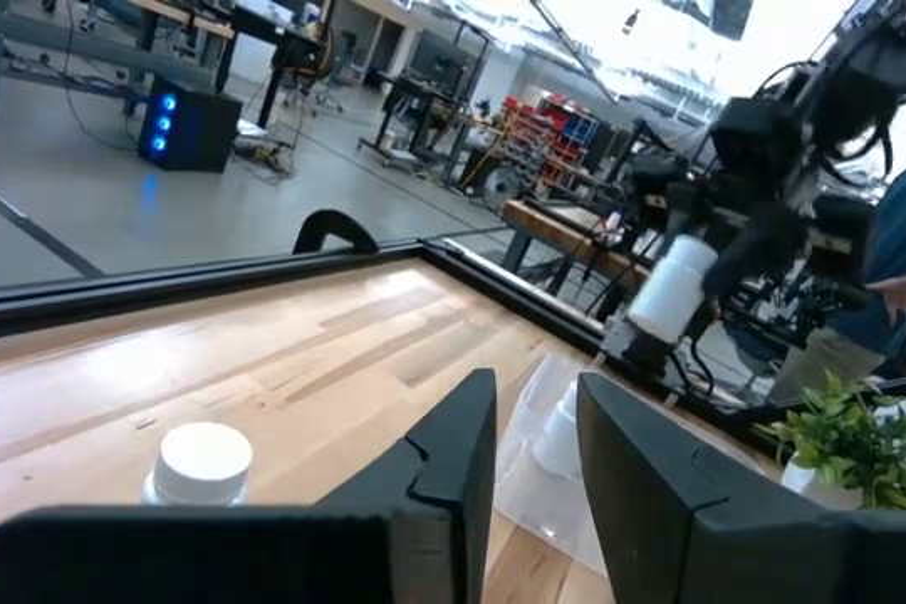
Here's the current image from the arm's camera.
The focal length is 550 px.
- What forward distance along the gripper's pointing direction separates the fingertips from the bottle seen at (197, 477)? I need it in m.
- 0.087 m
- Before grasping the bottle seen at (197, 477), what lateral and vertical alignment move is needed? I need it in m.
- 0.132 m left, 0.086 m down
